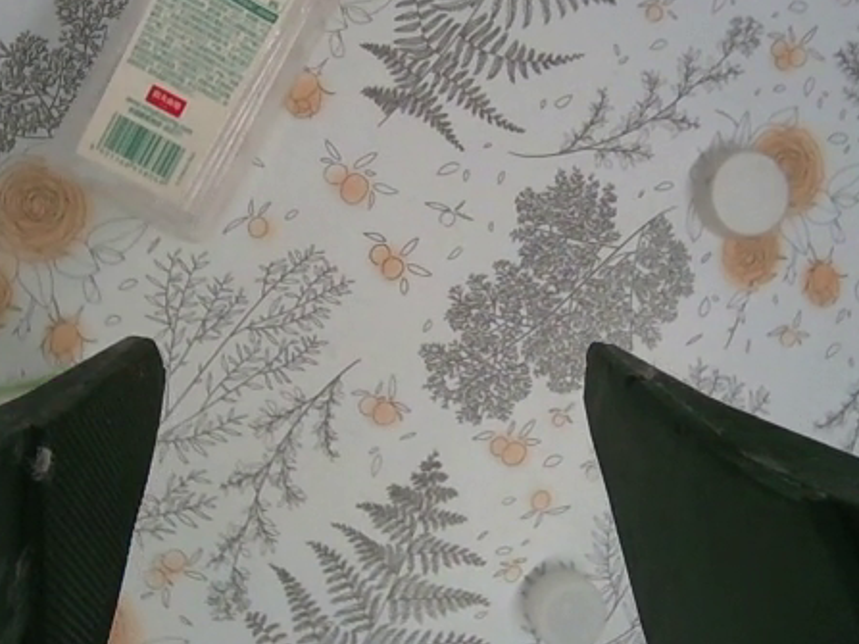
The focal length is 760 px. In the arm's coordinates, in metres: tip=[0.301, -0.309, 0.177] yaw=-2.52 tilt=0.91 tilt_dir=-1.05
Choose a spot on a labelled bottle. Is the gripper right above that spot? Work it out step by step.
Labelled bottle: at (164, 125)
Spot straight below the gripper: (322, 318)
Offset right in the image ≈ -0.056 m
Offset up in the image ≈ 0.066 m
Image right, in the arm's axes = (cos(yaw), sin(yaw)) = (cos(-2.52), sin(-2.52)) = (-0.813, -0.582)
Image up, in the arm's axes = (-sin(yaw), cos(yaw)) = (0.582, -0.813)
Move = offset right × image right + offset up × image up = -0.056 × (-0.813, -0.582) + 0.066 × (0.582, -0.813) = (0.084, -0.021) m
Target = tip + move = (0.301, -0.309) + (0.084, -0.021) = (0.385, -0.330) m
Distance to move = √(0.084² + (-0.021)²) = 0.087 m
Lined up (within 0.02 m)? 0.087 ≥ 0.02, so no
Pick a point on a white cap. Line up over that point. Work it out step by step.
White cap: at (565, 606)
Spot straight below the gripper: (322, 318)
Offset right in the image ≈ 0.106 m
Offset up in the image ≈ -0.125 m
Image right, in the arm's axes = (cos(yaw), sin(yaw)) = (cos(-2.52), sin(-2.52)) = (-0.813, -0.582)
Image up, in the arm's axes = (-sin(yaw), cos(yaw)) = (0.582, -0.813)
Move = offset right × image right + offset up × image up = 0.106 × (-0.813, -0.582) + (-0.125) × (0.582, -0.813) = (-0.159, 0.040) m
Target = tip + move = (0.301, -0.309) + (-0.159, 0.040) = (0.142, -0.269) m
Distance to move = √((-0.159)² + 0.040²) = 0.164 m
Already lined up (within 0.02 m)? 0.164 ≥ 0.02, so no
